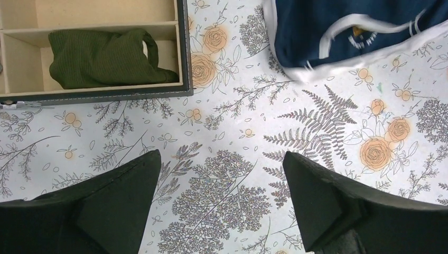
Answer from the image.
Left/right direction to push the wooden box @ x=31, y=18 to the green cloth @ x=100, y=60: right.
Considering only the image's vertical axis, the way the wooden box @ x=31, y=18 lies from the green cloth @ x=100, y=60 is up.
